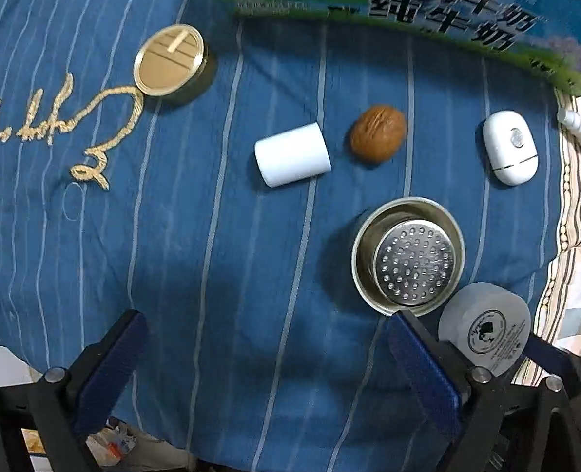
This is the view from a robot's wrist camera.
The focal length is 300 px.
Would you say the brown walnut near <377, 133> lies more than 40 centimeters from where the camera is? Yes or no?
no
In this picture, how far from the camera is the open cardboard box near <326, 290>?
I don't see the open cardboard box anywhere in the frame.
